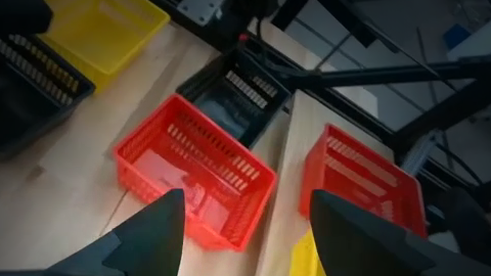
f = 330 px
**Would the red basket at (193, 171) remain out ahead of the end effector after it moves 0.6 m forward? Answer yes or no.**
no

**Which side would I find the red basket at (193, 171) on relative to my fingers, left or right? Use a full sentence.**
To line up with the red basket at (193, 171), the gripper must shift left.

